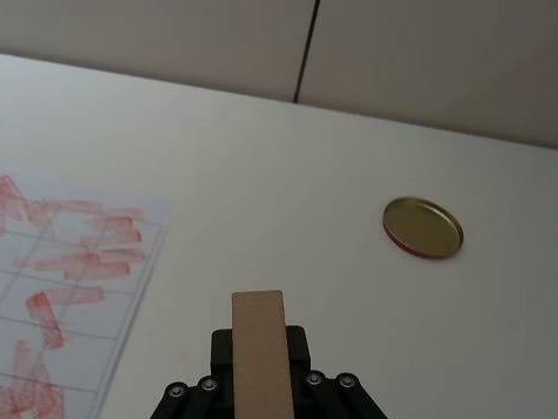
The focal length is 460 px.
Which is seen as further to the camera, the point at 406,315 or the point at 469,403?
the point at 406,315

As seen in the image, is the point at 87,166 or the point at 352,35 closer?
the point at 87,166

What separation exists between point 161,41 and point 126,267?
10.17 inches

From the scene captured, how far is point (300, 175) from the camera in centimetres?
41.2

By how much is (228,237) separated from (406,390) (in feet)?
0.526

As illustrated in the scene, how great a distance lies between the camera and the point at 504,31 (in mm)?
456

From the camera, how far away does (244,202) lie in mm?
377

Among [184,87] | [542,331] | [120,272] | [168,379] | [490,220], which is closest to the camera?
[168,379]

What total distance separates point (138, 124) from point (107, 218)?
12.2cm

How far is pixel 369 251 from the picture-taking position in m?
0.364

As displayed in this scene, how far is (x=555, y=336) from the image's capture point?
34.3 centimetres

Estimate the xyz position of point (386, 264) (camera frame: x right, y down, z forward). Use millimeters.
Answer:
(82, 42, 358)

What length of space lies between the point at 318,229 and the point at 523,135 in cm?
30.7

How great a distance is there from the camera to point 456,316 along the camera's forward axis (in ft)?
1.109

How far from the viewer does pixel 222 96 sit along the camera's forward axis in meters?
0.480

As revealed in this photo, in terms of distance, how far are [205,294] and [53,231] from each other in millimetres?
119

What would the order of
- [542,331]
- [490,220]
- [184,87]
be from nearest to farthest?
[542,331] < [490,220] < [184,87]

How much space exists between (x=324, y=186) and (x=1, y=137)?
278mm

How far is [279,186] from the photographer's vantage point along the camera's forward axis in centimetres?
39.8

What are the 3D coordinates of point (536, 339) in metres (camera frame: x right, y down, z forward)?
(0.184, 0.094, 0.338)

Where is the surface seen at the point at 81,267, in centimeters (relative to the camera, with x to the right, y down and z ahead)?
(-13.4, 3.9, 30.2)

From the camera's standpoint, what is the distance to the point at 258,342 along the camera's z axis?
14.9 cm
